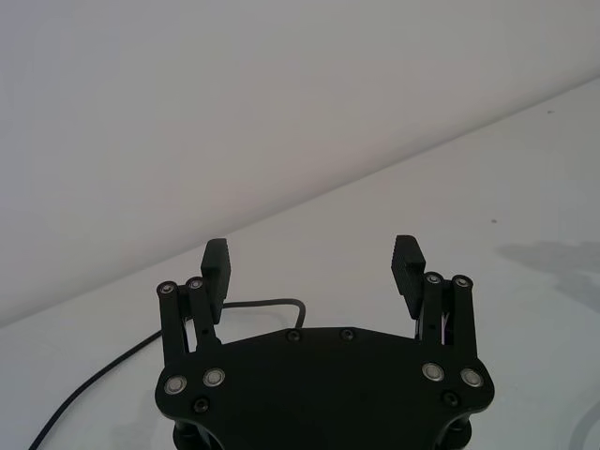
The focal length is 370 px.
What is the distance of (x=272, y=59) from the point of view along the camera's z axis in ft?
1.334

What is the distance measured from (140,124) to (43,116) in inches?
3.15

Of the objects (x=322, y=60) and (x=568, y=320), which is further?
(x=322, y=60)

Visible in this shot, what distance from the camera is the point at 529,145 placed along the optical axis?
0.501 meters

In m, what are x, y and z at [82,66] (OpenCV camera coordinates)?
(-0.193, -0.143, 0.326)

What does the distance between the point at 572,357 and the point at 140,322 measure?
0.382 m

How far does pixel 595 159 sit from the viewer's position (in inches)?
16.99

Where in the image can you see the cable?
(267, 303)

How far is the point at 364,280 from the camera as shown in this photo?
1.224 ft

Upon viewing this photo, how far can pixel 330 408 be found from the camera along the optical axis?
0.098 m

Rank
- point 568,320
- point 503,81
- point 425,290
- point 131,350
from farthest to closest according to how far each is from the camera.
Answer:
1. point 503,81
2. point 131,350
3. point 568,320
4. point 425,290

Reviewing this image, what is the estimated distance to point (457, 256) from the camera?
373 millimetres

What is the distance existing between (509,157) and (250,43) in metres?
0.364

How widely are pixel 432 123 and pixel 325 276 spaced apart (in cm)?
31.8

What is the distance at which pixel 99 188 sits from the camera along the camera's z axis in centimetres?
36.7

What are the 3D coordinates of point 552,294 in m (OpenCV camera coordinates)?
(0.211, 0.057, 0.304)

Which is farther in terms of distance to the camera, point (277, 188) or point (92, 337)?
point (277, 188)

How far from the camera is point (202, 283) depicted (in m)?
0.153
